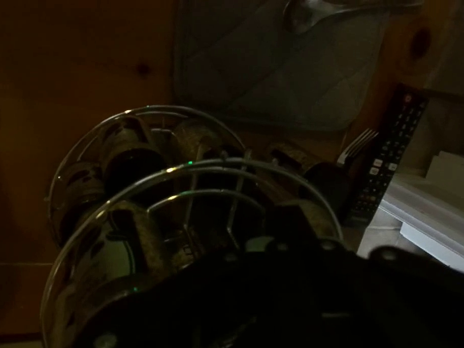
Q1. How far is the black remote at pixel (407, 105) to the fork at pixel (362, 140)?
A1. ~2.2 in

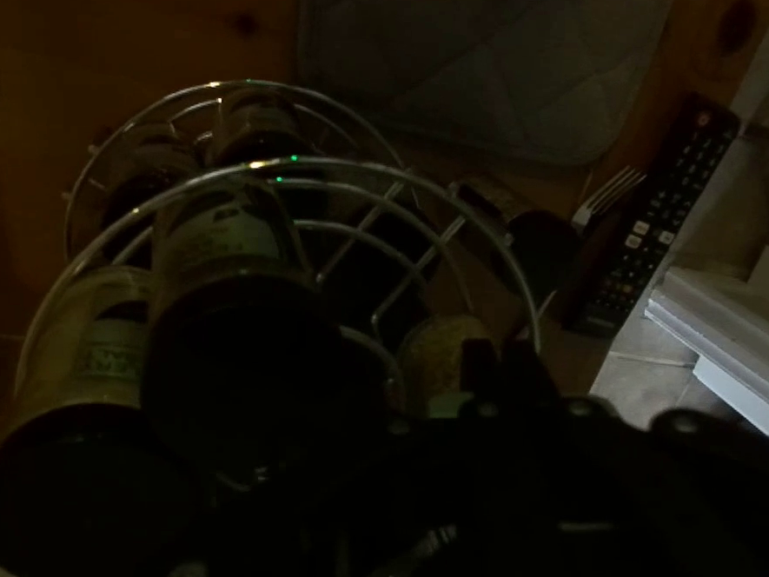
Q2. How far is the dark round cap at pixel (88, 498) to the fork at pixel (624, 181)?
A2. ~14.3 in

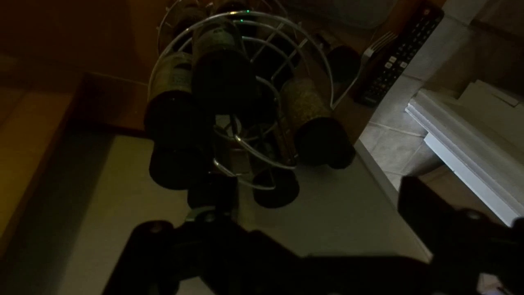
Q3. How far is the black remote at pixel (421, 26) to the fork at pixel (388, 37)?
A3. ~1.8 in

